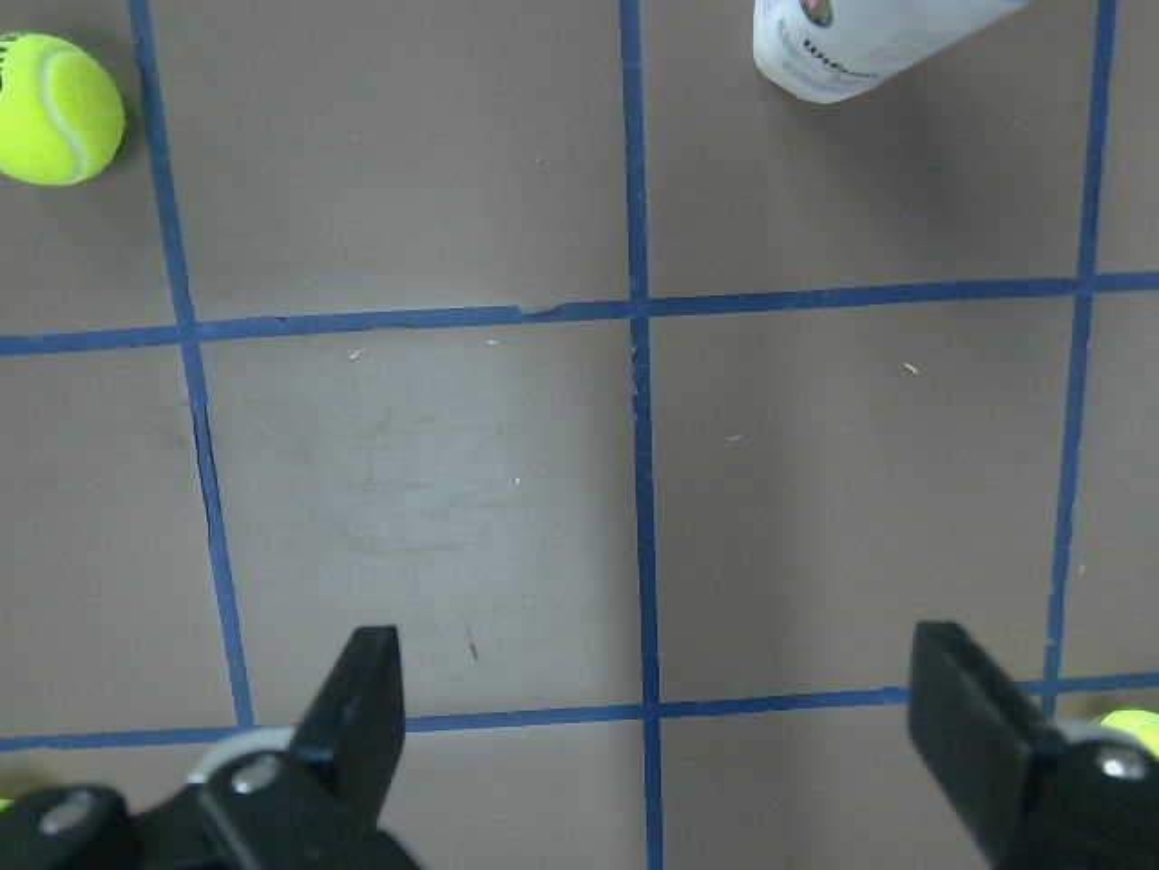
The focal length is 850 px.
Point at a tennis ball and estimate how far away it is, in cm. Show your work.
Position in the image: (62, 113)
Endpoints: (62, 40), (62, 183)
Span in pixels = 183 - 40 = 143 px
Actual span ≈ 6.3 cm
Depth = focal length × actual span / span in pixels = 850 × 6.3 / 143 = 37.4 cm
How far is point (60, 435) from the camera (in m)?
0.457
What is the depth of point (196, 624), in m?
0.484
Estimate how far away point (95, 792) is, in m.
0.097
